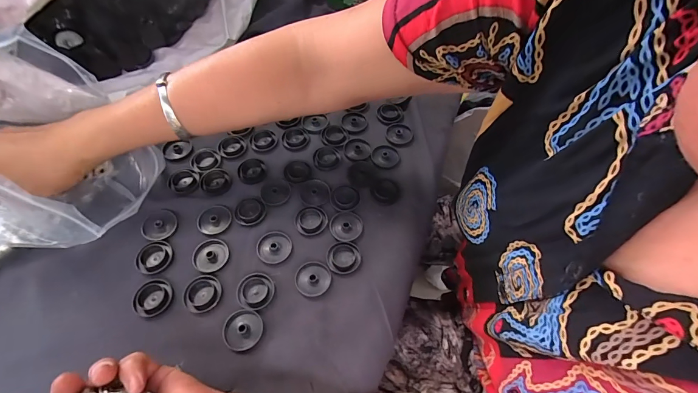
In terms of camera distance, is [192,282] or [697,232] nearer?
[697,232]

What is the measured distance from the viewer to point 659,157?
14.8 centimetres

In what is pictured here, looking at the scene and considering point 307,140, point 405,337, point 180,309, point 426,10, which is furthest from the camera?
point 307,140

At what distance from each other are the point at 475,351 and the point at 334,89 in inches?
11.90

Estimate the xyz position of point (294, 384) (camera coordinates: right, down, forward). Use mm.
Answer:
(-44, 151, 273)

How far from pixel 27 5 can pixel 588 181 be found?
49.4 cm

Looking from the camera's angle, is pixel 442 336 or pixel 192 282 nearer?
pixel 192 282

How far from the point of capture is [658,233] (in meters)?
0.160

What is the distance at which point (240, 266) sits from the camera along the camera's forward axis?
1.071 feet

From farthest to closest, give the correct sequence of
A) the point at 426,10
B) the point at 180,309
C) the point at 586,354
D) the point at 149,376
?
the point at 180,309, the point at 149,376, the point at 426,10, the point at 586,354

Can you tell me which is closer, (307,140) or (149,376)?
(149,376)

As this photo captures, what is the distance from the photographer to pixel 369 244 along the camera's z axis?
0.341 m

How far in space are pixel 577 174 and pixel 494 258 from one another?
0.361 feet

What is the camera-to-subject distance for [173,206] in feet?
1.172

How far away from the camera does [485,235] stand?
0.942 feet

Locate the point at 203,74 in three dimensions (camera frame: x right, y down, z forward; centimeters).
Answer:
(-11.9, -10.0, 27.9)

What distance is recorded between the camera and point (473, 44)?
0.216 meters

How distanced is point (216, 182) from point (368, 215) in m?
0.174

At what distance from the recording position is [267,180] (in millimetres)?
383

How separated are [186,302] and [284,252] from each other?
95mm

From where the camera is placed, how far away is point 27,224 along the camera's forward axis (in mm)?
313

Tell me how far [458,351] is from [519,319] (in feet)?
0.443

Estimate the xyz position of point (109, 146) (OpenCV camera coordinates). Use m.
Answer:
(-0.212, -0.044, 0.301)
